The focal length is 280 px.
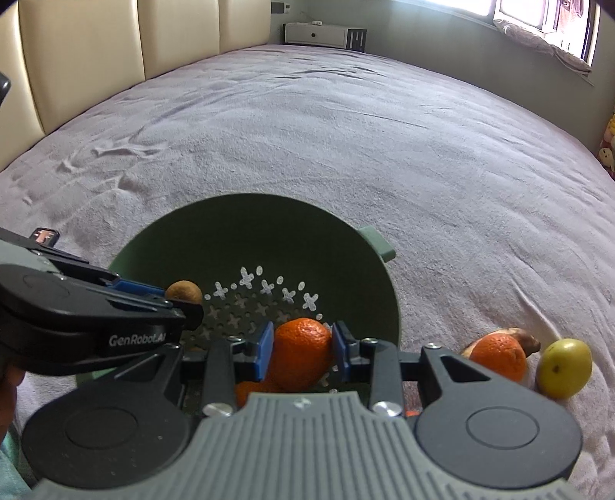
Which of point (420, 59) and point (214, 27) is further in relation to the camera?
point (420, 59)

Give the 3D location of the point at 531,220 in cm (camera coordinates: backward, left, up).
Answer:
(-34.9, -36.3, 6.1)

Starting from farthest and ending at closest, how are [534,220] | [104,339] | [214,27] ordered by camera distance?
[214,27] > [534,220] > [104,339]

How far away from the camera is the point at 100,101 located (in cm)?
72.5

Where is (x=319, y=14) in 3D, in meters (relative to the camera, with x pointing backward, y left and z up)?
(-1.631, -0.124, 1.894)

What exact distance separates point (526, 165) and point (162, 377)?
29.10 inches

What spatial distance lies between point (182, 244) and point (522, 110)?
4.862ft

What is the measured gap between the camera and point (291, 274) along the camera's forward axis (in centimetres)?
25.7

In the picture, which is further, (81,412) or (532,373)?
(532,373)

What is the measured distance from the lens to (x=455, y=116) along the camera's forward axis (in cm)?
63.3

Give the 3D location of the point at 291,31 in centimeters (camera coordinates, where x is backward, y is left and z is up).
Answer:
(-153.2, 8.1, 157.1)

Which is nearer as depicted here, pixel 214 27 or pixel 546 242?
pixel 546 242

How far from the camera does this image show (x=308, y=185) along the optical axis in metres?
0.369

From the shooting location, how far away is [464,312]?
247 millimetres

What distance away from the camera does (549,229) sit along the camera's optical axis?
33.9cm

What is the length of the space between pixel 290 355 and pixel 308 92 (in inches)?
27.70

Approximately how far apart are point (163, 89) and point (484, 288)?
3.232ft

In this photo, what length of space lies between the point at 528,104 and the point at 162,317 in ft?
7.794

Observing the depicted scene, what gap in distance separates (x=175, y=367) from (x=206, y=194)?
0.307 metres

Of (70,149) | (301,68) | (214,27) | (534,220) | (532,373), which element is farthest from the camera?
(214,27)

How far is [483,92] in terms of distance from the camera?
38.62 inches

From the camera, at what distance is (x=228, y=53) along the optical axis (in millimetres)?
1152

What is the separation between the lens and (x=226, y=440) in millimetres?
47
